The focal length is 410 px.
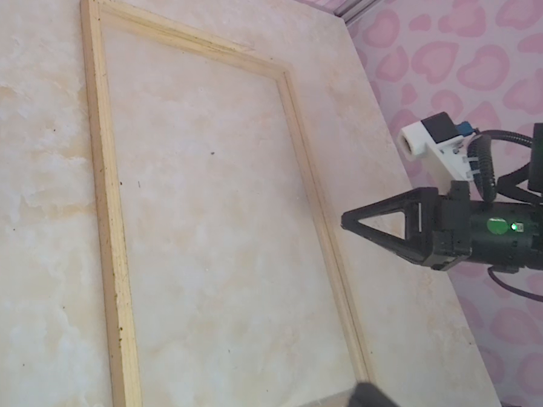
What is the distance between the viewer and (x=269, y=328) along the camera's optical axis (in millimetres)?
453

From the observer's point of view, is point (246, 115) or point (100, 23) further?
point (246, 115)

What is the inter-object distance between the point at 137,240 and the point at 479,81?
69.6cm

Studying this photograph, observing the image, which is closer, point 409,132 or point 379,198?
point 409,132

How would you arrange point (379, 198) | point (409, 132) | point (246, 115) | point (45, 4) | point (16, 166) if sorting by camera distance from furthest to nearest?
1. point (379, 198)
2. point (246, 115)
3. point (409, 132)
4. point (45, 4)
5. point (16, 166)

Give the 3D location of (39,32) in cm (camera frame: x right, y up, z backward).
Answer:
(-22.3, 15.7, -34.5)

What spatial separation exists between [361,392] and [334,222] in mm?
512

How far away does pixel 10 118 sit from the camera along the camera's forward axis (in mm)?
299

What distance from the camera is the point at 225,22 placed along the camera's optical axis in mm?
583

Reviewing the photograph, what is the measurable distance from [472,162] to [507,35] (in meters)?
0.435

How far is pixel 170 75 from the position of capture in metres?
0.462

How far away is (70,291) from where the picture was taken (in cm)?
30.0

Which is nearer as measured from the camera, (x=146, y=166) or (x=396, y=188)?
(x=146, y=166)

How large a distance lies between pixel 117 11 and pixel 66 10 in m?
0.057

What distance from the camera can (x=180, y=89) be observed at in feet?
1.536

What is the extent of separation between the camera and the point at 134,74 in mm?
422

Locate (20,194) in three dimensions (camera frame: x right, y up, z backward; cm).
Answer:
(-20.1, 0.5, -28.9)

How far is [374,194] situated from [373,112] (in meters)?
0.185

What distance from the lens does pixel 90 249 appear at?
32.3 centimetres

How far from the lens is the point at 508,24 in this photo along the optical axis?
0.795 m

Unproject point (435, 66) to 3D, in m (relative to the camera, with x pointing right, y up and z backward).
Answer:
(0.286, 0.242, -0.861)

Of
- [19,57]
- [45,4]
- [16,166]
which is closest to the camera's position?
[16,166]

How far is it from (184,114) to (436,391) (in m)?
0.490
